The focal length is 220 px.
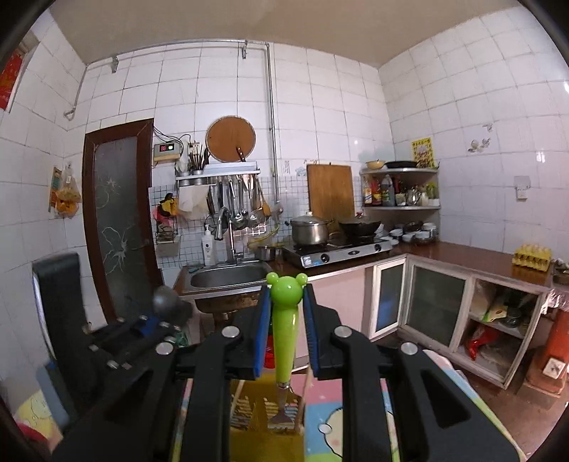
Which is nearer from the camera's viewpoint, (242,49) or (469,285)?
(469,285)

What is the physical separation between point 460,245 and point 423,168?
732mm

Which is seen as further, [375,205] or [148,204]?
[375,205]

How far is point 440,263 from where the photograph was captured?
1.119m

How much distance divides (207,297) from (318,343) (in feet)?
3.326

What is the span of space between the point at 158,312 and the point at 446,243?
6.538 ft

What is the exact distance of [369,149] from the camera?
1.909 metres

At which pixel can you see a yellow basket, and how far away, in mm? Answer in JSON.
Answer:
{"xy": [249, 402], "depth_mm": 260}

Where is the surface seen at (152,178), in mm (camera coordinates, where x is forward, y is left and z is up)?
(1335, 954, 398)

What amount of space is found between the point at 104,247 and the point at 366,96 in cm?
278.6

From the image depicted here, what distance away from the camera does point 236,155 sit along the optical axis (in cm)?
149.9

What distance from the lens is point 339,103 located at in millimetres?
1759

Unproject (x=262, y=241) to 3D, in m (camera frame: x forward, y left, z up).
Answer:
(1.594, 0.168, -0.058)

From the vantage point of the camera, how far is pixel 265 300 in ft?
0.342

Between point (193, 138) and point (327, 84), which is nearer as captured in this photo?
point (193, 138)

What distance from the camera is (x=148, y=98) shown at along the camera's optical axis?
1225 millimetres

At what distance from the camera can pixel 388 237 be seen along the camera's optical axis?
5.740ft

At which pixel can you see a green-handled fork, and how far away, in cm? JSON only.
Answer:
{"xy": [285, 320], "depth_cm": 11.1}

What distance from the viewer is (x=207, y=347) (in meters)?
0.066
